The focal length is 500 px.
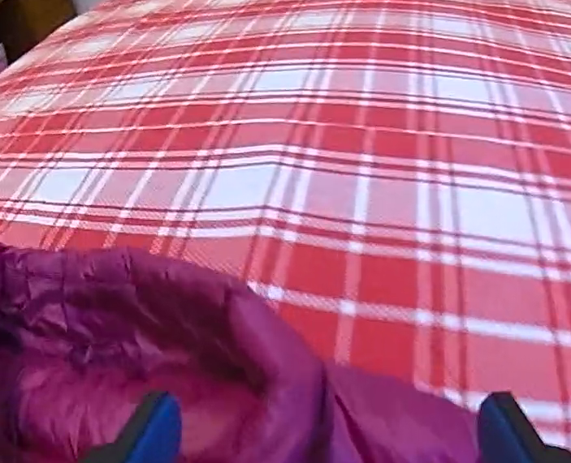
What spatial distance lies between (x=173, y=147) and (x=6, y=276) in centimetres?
17.6

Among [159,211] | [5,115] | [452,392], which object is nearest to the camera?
[452,392]

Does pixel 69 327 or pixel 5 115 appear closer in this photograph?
pixel 69 327

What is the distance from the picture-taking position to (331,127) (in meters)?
0.351

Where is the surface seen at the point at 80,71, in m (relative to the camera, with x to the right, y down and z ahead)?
(-0.243, -0.190, 0.536)

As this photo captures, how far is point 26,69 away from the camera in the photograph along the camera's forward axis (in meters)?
0.603

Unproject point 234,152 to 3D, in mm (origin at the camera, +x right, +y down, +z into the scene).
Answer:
(-35, -54, 337)

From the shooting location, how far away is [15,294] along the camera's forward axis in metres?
0.210

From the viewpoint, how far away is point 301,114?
1.208ft

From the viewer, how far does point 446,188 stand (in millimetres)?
283

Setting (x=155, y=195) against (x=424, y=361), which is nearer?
(x=424, y=361)

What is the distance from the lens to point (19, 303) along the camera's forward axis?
0.688 feet

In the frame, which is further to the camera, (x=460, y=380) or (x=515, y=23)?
(x=515, y=23)

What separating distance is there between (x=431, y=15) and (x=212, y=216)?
0.407 m

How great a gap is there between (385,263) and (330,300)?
0.035 meters

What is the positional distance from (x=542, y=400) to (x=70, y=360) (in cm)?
20.3

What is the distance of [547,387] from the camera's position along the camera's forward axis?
6.99 inches

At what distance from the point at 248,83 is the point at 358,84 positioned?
0.097 metres

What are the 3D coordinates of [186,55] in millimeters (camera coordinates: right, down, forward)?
(-107, -188, 504)

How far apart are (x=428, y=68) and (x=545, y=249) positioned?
23.9 centimetres

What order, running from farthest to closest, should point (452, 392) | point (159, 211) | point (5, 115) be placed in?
point (5, 115), point (159, 211), point (452, 392)

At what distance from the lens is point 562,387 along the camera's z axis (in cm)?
17.6

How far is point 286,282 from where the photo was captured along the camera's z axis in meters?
0.243
